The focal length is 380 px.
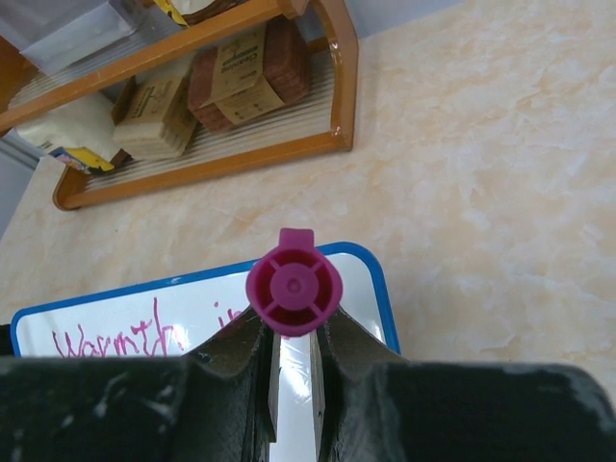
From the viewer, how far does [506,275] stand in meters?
0.29

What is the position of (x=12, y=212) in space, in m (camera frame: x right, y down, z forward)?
(-0.607, -0.045, 0.764)

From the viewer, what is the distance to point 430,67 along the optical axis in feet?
1.37

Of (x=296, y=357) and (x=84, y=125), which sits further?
(x=84, y=125)

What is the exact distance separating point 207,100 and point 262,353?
1.419ft

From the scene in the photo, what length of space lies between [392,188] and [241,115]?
0.22 metres

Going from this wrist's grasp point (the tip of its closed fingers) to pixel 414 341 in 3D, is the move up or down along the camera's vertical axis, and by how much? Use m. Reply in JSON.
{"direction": "down", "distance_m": 0.064}

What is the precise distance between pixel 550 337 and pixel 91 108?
59.7cm

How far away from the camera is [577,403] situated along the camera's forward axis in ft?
0.10

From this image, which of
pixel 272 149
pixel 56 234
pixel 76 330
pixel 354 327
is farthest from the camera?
pixel 56 234

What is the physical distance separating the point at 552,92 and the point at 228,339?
0.38m

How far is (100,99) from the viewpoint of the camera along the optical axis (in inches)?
21.44

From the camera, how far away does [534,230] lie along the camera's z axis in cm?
29.3

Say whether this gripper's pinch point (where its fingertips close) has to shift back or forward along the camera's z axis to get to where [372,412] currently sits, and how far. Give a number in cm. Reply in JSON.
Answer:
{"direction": "back", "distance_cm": 10.7}

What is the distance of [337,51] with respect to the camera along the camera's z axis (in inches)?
15.93

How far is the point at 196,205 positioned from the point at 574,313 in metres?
0.41

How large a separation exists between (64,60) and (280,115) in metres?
0.28

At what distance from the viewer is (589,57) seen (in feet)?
1.11

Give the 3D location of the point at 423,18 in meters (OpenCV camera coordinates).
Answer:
(0.142, -0.265, 0.459)

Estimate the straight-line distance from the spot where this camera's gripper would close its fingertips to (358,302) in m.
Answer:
0.06

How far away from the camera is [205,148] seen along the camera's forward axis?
524 millimetres

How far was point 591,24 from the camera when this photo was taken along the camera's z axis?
354 mm

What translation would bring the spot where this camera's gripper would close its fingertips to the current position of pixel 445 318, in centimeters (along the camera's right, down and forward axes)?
(11.1, 4.5, 14.4)

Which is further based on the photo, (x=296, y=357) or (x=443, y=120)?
(x=443, y=120)

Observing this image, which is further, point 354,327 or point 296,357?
point 296,357

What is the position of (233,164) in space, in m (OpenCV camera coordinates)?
(-0.090, -0.085, 0.457)

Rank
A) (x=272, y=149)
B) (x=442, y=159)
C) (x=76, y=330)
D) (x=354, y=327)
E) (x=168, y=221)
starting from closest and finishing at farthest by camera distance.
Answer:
1. (x=354, y=327)
2. (x=76, y=330)
3. (x=442, y=159)
4. (x=272, y=149)
5. (x=168, y=221)
